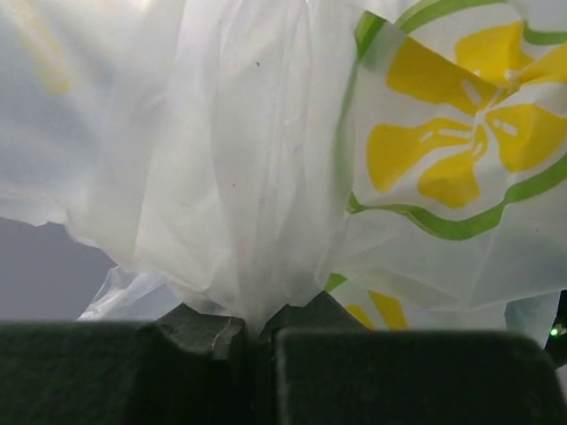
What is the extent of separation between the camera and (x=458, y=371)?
0.103 feet

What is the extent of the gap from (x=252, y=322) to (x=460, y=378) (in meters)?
0.06

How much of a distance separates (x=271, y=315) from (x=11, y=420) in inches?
2.26

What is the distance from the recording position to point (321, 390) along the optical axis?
0.101ft

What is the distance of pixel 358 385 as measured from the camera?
0.03 metres

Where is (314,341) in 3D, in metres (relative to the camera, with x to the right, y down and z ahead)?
(0.002, 0.009, 0.033)

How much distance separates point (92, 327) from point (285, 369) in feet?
0.05

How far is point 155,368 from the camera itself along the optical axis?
0.121 ft

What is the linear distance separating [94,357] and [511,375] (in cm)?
2.9

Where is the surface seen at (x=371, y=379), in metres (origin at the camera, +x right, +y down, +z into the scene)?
(0.006, 0.011, 0.031)

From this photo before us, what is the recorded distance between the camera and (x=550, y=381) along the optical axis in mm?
32

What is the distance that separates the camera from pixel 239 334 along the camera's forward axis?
2.99 inches

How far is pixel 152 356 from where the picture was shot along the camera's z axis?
3.6 centimetres

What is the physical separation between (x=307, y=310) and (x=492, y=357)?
0.181 ft

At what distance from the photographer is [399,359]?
32mm

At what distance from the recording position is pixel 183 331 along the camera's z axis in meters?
0.08

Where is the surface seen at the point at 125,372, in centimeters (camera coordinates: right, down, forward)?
(-1.1, 1.1, 3.2)
